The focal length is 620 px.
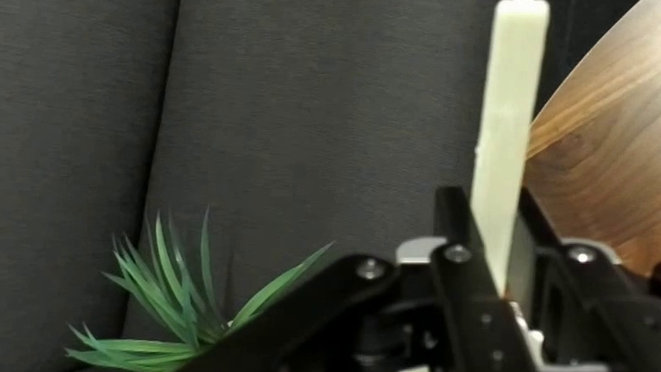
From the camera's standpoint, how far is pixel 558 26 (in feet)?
4.313

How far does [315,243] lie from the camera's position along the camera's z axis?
1078 millimetres

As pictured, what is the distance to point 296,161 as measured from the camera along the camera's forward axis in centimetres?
110.8

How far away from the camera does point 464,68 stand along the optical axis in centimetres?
100.5

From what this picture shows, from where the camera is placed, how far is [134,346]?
945 millimetres

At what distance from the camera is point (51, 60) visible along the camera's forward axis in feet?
3.567

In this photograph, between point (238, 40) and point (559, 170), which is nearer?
point (559, 170)

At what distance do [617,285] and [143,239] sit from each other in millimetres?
1225

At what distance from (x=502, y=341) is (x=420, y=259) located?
0.043m

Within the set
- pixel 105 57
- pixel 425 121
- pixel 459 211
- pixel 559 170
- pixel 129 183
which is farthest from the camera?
pixel 129 183

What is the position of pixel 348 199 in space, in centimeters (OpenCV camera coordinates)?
(3.2, 2.3, 105.6)

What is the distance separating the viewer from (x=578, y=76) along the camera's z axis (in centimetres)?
33.3

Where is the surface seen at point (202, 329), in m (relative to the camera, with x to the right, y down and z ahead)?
(-0.190, 0.214, 0.955)

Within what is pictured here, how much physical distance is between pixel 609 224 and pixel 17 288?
40.86 inches

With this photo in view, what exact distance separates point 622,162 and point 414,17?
76.3 cm

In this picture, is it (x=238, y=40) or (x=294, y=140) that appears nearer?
(x=294, y=140)

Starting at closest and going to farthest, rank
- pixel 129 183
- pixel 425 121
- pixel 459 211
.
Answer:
pixel 459 211 → pixel 425 121 → pixel 129 183

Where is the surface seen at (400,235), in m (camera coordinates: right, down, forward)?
(0.115, 0.080, 1.011)

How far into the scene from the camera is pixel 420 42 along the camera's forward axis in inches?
40.36

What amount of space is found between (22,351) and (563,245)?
1186 millimetres

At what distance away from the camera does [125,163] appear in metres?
1.214
